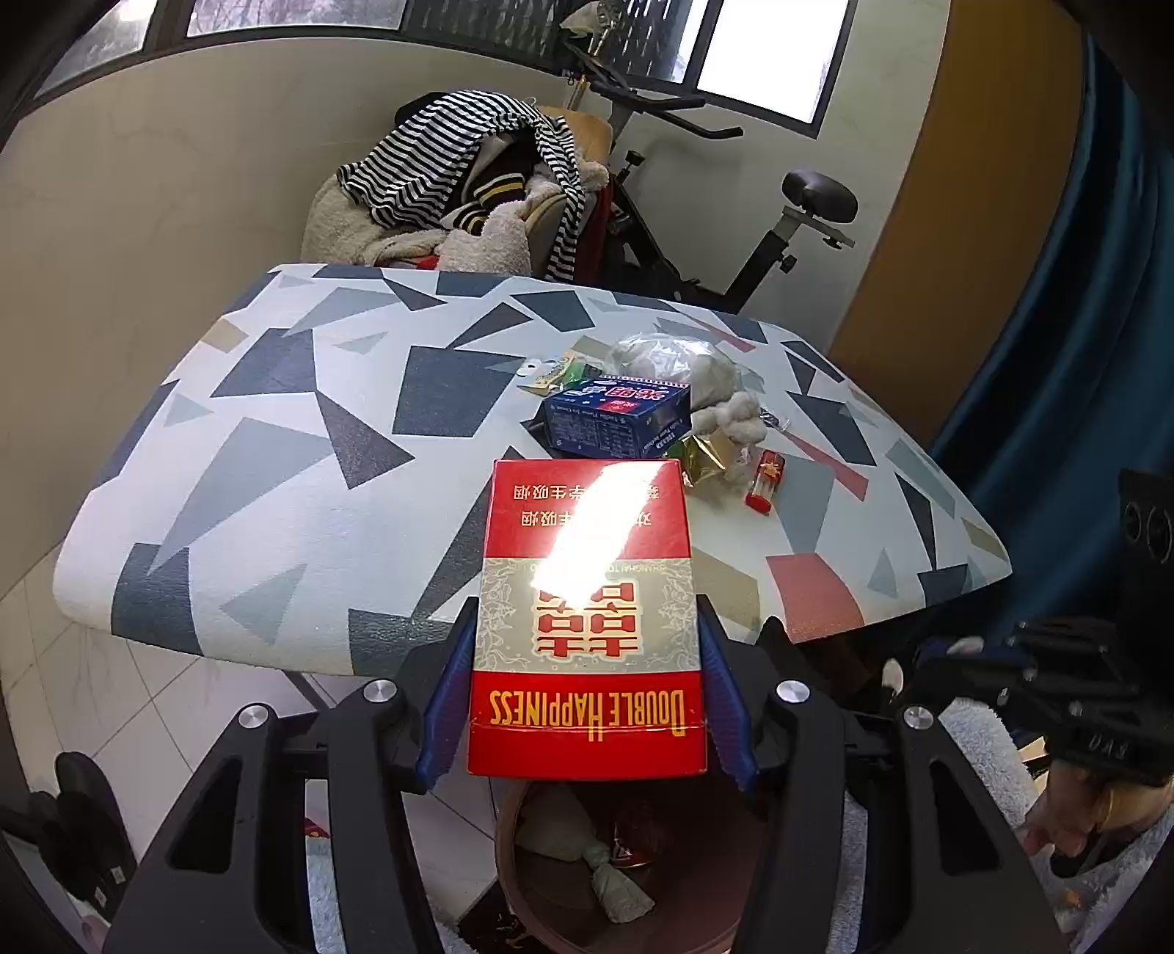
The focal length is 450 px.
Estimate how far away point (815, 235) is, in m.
1.081
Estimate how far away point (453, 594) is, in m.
0.239
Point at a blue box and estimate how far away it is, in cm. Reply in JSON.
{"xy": [621, 419], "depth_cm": 29.2}
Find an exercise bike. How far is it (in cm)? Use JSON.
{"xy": [633, 266], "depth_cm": 121.2}
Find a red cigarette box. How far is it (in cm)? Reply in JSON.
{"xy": [588, 657], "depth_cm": 10.0}
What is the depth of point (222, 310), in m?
0.757
